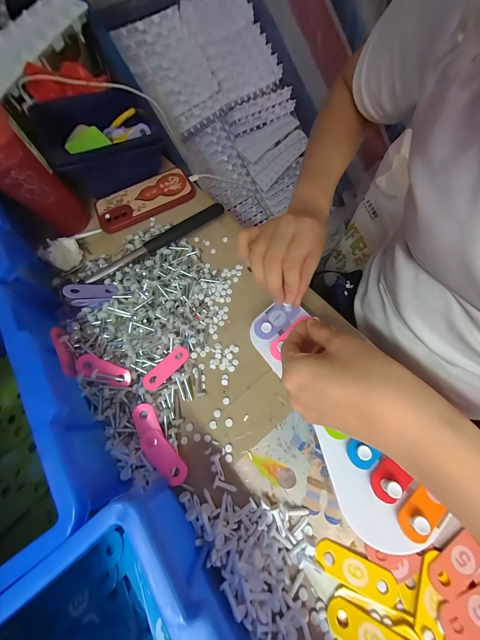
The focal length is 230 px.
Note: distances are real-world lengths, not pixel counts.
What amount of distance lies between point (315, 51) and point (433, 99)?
0.780 meters

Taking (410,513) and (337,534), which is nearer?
(410,513)

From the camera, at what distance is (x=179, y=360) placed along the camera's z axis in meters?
0.266

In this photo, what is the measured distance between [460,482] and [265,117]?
105.4 centimetres

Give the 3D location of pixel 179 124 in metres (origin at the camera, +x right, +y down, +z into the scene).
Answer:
(-0.187, -0.599, 0.696)

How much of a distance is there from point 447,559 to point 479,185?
294 mm

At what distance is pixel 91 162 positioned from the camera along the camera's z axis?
333 mm

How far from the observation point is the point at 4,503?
0.228m

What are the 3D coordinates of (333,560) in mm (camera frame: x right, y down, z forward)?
(82, 209, 197)

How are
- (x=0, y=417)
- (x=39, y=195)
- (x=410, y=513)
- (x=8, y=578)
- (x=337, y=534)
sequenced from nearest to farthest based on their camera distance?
(x=8, y=578) < (x=410, y=513) < (x=337, y=534) < (x=0, y=417) < (x=39, y=195)

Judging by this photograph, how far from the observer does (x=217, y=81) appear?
0.747 meters

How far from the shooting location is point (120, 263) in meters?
0.306

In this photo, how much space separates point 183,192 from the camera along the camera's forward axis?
0.368 metres

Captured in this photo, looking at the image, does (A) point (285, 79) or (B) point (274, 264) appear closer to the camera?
(B) point (274, 264)

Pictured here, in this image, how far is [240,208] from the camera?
87.6 cm

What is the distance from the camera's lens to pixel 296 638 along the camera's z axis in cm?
18.3

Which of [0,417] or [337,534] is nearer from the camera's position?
[337,534]

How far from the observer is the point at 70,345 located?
25.5 cm

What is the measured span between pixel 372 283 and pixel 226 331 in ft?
0.714

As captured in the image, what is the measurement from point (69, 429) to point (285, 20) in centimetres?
131.0

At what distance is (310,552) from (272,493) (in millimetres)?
51

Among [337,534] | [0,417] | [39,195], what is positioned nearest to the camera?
[337,534]

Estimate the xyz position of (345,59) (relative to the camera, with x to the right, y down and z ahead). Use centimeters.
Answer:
(32.5, -80.6, 70.0)
